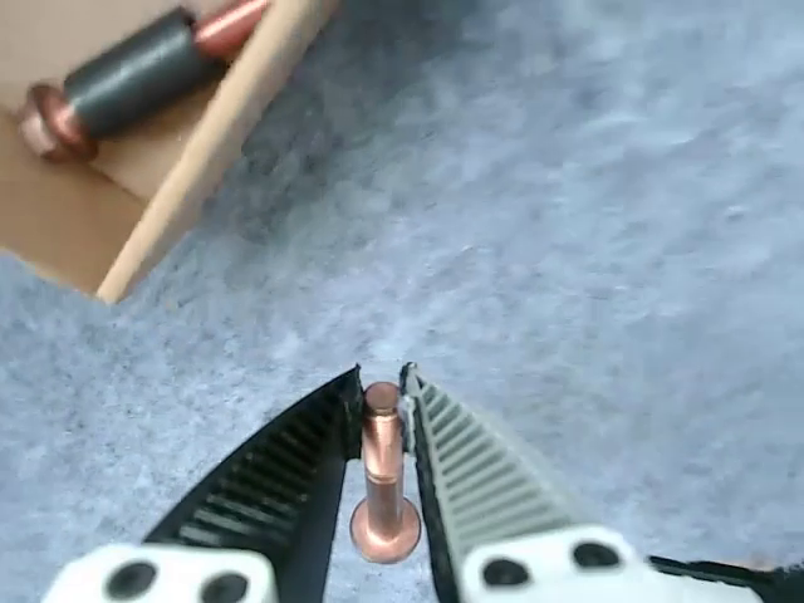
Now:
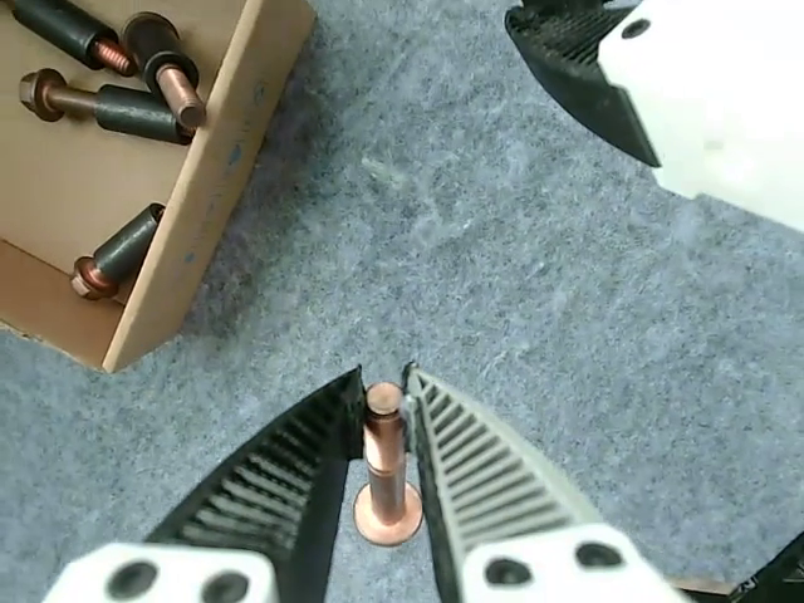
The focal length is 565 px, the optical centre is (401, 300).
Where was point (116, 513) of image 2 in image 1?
[72, 452]
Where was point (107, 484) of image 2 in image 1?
[60, 416]
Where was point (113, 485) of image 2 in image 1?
[69, 419]
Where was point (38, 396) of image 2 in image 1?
out of view
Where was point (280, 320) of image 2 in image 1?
[353, 229]
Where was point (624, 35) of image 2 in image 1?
out of view
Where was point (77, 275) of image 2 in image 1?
[33, 116]
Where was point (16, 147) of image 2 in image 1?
out of view
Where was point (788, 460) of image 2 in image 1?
out of view
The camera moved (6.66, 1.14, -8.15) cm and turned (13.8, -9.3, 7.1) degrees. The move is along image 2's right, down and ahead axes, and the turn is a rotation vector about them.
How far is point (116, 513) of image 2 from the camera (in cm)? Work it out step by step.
Same point in image 1: (72, 452)
Lens distortion: small
Corrected for the turn = (72, 452) rotated by (-13.8, 9.3, -7.1) degrees = (188, 629)
Shift in y = 629 - 513 = 116 px
Pixels from centre = 629 - 300 = 329 px
Depth = (focal length · move down - pixels from centre · move ahead) / shift = (565 · 1.14 - 329 · (-8.15)) / 116 = (644.1 - (-2681.35)) / 116 = 3325.45 / 116 = 28.7 cm
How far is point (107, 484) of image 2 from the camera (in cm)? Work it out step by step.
Same point in image 1: (60, 416)
Lens distortion: small
Corrected for the turn = (60, 416) rotated by (-13.8, 9.3, -7.1) degrees = (176, 590)
Shift in y = 590 - 484 = 106 px
Pixels from centre = 590 - 300 = 290 px
Depth = (focal length · move down - pixels from centre · move ahead) / shift = (565 · 1.14 - 290 · (-8.15)) / 106 = (644.1 - (-2363.5)) / 106 = 3007.6 / 106 = 28.4 cm
